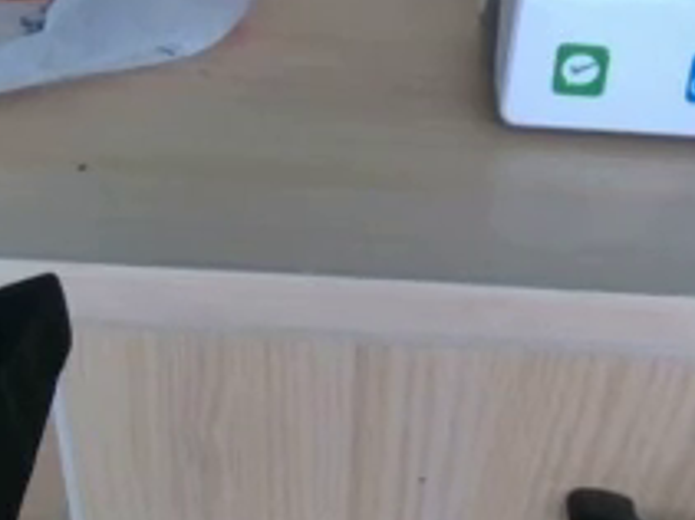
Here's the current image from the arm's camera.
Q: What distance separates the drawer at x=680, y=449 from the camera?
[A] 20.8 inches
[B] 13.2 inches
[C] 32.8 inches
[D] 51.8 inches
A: [B] 13.2 inches
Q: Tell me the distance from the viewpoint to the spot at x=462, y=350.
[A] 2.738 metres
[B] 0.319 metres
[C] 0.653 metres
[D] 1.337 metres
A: [B] 0.319 metres
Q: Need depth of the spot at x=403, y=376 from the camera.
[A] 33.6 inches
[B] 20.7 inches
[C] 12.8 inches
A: [C] 12.8 inches
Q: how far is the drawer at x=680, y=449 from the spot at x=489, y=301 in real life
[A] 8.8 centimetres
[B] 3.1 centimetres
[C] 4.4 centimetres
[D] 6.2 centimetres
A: [A] 8.8 centimetres
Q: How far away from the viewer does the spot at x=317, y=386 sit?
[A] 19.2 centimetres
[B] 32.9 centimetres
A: [B] 32.9 centimetres
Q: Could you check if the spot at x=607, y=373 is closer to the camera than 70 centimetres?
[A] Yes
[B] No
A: [A] Yes
